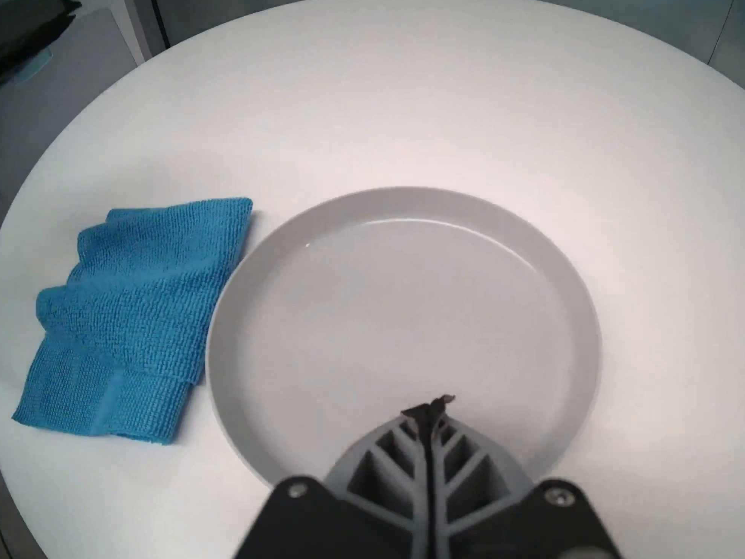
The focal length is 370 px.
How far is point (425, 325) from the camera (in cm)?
19.5
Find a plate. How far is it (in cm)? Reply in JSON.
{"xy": [404, 315], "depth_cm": 19.8}
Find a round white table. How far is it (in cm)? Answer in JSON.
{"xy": [418, 107], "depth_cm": 32.0}
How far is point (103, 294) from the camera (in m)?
0.162
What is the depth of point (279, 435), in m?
0.154
